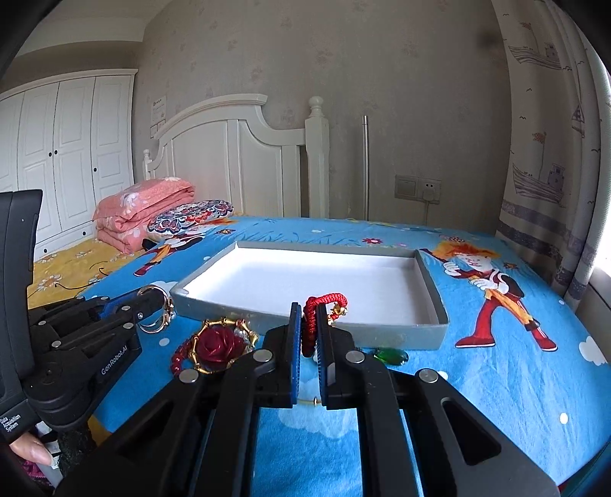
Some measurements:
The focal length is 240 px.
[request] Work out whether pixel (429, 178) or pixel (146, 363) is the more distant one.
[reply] pixel (429, 178)
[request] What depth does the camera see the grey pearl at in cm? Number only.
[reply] Not in frame.
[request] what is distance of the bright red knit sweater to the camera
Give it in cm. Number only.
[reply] Not in the image.
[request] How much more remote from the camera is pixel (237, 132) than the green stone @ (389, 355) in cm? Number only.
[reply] 81.8
